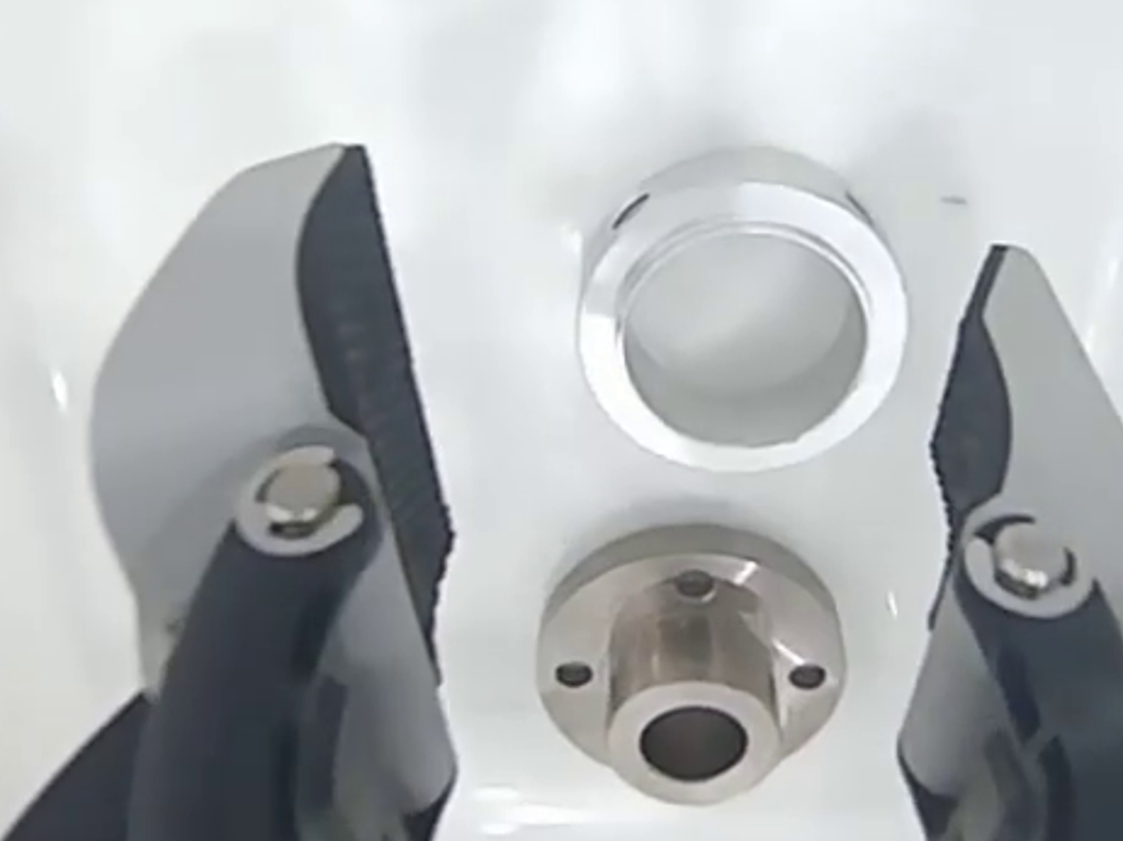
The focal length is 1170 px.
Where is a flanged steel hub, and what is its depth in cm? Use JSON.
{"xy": [691, 655], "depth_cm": 19.4}
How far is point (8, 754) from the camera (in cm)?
23.2
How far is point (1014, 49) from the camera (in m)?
0.17
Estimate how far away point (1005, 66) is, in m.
0.17
